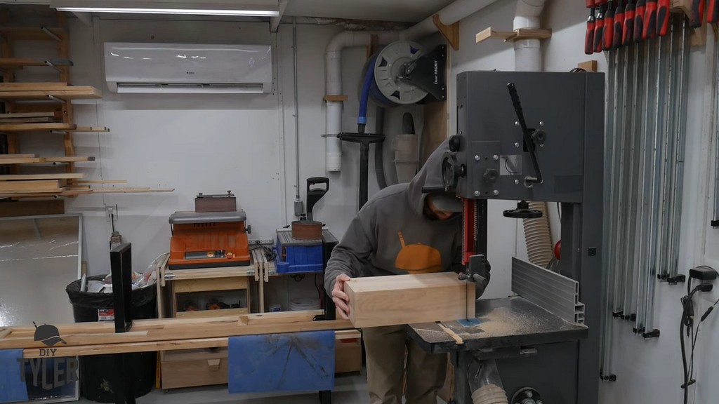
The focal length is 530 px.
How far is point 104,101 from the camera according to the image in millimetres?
3775

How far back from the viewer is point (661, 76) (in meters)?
1.81

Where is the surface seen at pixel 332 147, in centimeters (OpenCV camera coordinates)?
(-21, -41, 402)

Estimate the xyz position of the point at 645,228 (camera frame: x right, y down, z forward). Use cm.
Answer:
(103, 9, 189)

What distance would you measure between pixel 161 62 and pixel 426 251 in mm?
2528

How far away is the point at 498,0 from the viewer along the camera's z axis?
2980 millimetres

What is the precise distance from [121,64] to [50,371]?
205 cm

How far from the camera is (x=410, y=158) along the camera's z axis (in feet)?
13.0

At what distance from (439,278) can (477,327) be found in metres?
0.30

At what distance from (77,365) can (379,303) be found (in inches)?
89.2

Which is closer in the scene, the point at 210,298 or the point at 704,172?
the point at 704,172

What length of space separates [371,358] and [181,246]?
1789mm

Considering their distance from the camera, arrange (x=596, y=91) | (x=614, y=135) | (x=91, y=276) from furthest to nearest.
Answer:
(x=91, y=276) > (x=614, y=135) > (x=596, y=91)

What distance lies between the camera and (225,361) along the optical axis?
354cm

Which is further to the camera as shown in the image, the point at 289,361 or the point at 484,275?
the point at 289,361

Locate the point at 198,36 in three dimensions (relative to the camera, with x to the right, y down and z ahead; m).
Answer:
(-1.19, -1.22, 3.89)

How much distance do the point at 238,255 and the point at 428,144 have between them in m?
1.63

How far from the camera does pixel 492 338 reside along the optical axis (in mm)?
1470

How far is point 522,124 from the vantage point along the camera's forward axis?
1.49 m

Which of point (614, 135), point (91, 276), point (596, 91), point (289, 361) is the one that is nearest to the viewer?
point (596, 91)

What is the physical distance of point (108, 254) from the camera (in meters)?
3.86

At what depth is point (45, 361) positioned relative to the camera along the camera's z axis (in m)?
2.79
